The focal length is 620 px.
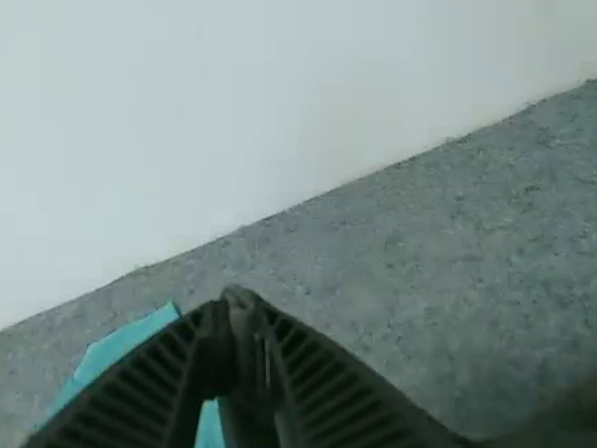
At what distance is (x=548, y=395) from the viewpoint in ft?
1.207

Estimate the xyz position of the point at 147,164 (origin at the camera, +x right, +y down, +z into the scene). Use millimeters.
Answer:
(-124, -48, 499)

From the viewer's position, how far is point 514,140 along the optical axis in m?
0.489

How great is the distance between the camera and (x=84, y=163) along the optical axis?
0.486 meters

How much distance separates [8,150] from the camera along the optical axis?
0.462 metres

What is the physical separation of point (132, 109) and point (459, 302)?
28.1 centimetres

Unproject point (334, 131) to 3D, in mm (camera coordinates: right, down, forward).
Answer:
(31, -79, 527)

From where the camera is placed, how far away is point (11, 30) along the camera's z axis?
16.22 inches

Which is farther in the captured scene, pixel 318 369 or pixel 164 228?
pixel 164 228

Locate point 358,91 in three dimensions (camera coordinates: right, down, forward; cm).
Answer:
(5.0, -11.1, 51.9)

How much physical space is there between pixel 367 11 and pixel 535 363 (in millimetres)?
278

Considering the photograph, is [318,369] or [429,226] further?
[429,226]

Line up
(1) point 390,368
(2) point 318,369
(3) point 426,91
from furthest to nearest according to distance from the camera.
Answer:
(3) point 426,91 > (1) point 390,368 > (2) point 318,369

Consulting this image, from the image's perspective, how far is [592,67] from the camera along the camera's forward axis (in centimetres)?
55.5

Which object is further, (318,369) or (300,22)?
(300,22)

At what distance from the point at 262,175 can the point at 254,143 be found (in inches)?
1.18

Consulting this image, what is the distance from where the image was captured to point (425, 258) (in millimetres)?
436

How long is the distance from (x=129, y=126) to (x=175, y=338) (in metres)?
0.394

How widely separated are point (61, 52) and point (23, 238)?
0.163 metres

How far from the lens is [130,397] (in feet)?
0.325

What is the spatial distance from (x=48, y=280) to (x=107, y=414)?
18.73 inches

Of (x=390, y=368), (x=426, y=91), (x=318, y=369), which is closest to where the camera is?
(x=318, y=369)

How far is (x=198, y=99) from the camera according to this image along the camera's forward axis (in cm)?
48.5
